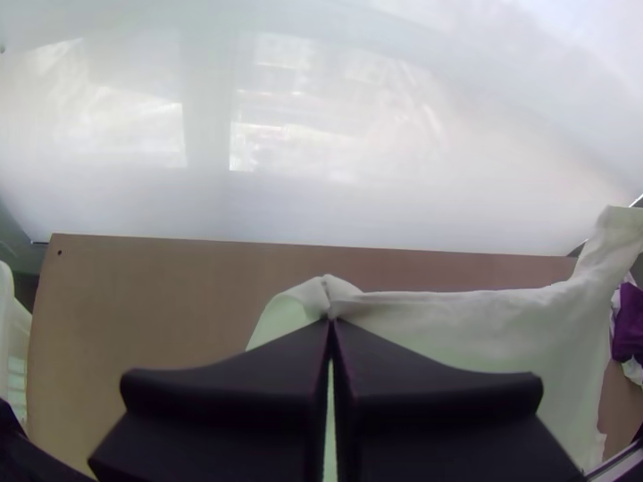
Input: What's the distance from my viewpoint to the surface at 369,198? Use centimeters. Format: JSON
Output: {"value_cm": 65.5}
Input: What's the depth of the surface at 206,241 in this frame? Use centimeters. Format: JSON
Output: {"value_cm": 33.5}
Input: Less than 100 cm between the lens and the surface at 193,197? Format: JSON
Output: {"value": true}
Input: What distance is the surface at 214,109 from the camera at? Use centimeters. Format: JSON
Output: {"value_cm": 42.9}
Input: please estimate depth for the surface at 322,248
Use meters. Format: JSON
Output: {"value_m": 0.367}
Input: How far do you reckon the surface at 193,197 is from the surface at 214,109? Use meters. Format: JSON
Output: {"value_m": 0.219}
